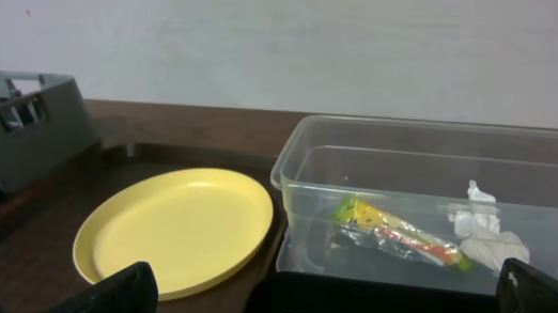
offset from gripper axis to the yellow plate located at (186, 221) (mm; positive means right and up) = (-142, -135)
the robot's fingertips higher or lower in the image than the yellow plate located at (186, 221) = lower
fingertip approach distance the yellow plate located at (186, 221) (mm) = 235
